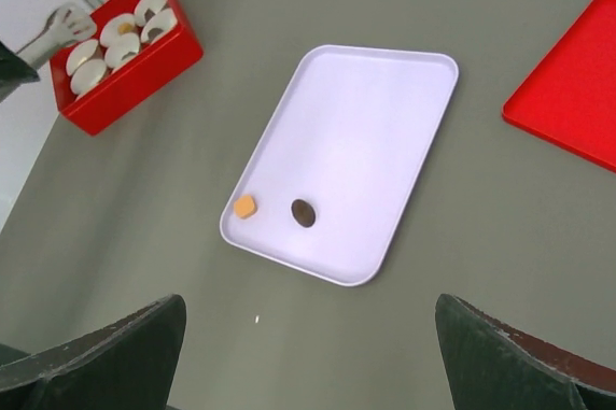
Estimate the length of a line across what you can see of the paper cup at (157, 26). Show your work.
Physical span ~ 7.3 cm
Opposite edges: (141, 39), (174, 14)
Span in the image = sqrt((174 - 141)**2 + (39 - 14)**2) = 41 px
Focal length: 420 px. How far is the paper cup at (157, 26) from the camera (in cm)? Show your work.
Distance from the camera = focal length * physical span / span in the image = 420 * 7.3 / 41 = 74.8 cm
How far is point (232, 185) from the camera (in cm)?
56.6
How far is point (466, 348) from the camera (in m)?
0.119
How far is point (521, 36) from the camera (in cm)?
48.9
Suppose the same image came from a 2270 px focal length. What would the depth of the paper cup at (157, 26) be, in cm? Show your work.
Distance from the camera = focal length * physical span / span in the image = 2270 * 7.3 / 41 = 404.2 cm
